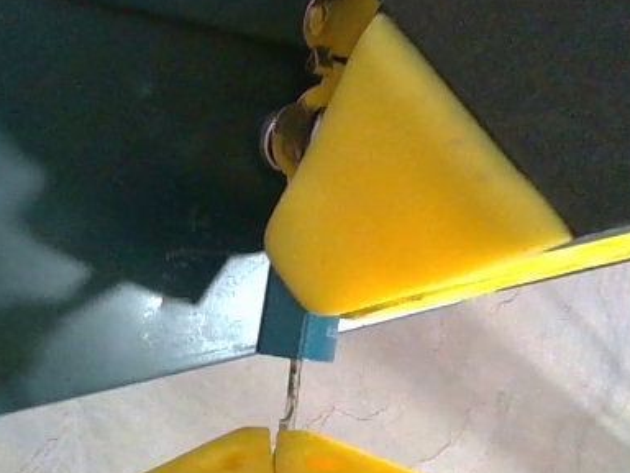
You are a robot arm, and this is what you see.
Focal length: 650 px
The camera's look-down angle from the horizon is 36 deg.
